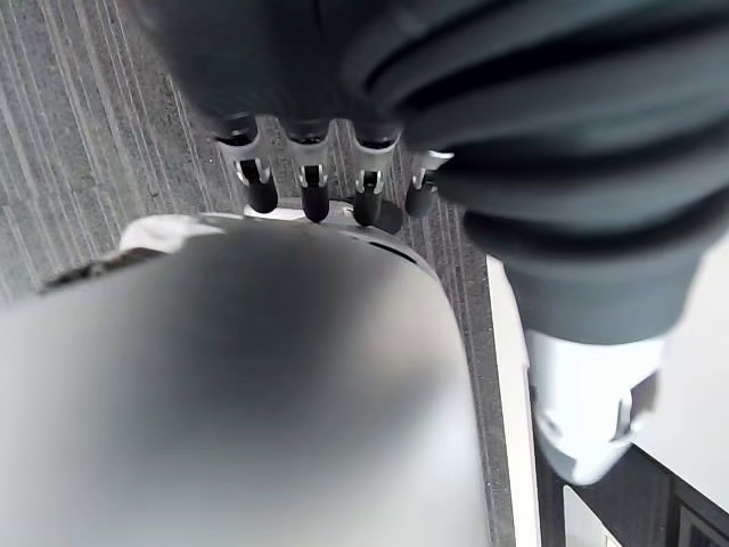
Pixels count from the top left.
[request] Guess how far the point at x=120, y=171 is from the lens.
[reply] about 59.5 centimetres
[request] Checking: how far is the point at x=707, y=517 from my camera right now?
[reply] about 31.4 centimetres
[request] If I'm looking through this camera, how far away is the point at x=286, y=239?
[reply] about 9.5 centimetres
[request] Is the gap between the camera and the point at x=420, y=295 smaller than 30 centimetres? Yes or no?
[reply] yes
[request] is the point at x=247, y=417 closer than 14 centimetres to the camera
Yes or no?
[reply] yes
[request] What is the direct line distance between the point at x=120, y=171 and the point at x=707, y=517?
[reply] about 87.2 centimetres
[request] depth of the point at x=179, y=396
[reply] about 6.4 centimetres
